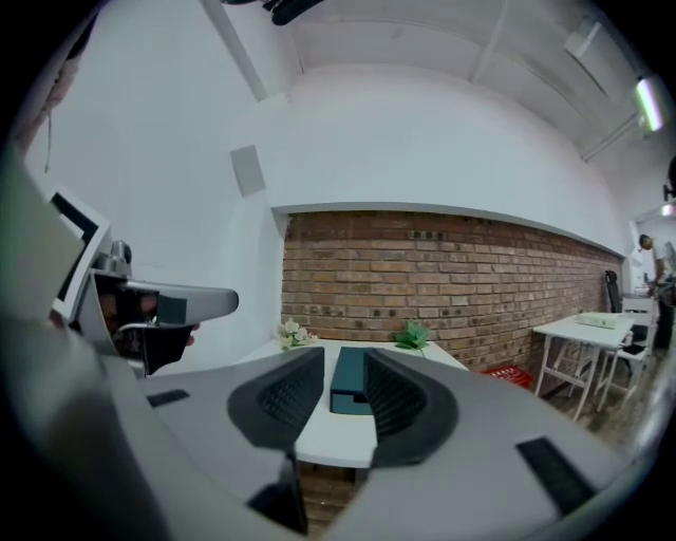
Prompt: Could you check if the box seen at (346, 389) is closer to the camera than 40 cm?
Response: yes

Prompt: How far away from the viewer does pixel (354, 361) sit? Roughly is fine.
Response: 41 cm

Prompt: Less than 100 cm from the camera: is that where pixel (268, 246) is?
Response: yes

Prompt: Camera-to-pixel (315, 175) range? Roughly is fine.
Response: 72 cm

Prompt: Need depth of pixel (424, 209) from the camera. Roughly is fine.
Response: 71 cm

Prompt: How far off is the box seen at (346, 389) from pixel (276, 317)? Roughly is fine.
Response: 61 cm

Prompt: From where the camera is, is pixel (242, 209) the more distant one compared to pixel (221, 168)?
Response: yes

